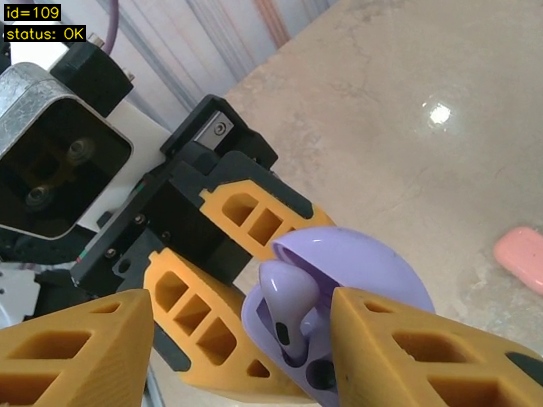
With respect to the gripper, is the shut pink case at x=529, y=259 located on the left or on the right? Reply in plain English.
Should be right.

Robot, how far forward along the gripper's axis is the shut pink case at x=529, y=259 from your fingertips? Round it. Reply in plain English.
About 21 cm along the axis.

